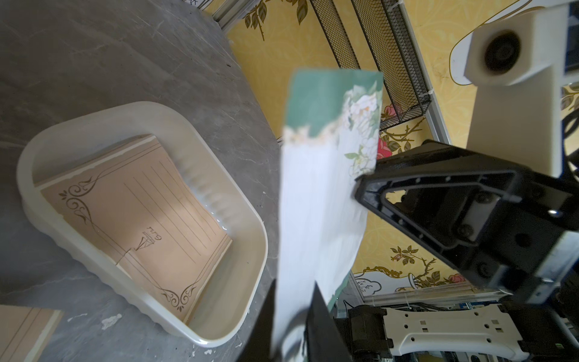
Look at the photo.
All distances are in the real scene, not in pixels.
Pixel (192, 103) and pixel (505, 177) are 41.3cm apart.
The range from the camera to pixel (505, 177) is 9.9cm.
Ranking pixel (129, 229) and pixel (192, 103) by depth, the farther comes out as pixel (192, 103).
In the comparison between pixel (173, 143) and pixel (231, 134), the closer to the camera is pixel (173, 143).
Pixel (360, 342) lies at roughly 37.9cm from the camera.
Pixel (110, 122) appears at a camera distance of 19.0cm.
